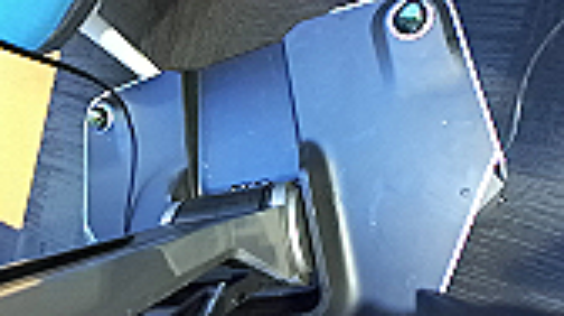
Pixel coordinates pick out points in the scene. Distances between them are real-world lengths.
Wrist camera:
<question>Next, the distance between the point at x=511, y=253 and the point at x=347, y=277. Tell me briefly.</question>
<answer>It comes to 15.1 inches.</answer>
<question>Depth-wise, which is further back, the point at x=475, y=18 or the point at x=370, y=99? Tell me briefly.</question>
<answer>The point at x=475, y=18 is the more distant one.</answer>
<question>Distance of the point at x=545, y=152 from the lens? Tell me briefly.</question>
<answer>About 20.8 inches.</answer>
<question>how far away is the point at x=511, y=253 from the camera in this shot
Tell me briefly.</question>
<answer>21.3 inches, roughly.</answer>
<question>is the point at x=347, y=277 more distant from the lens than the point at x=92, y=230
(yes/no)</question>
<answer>no</answer>
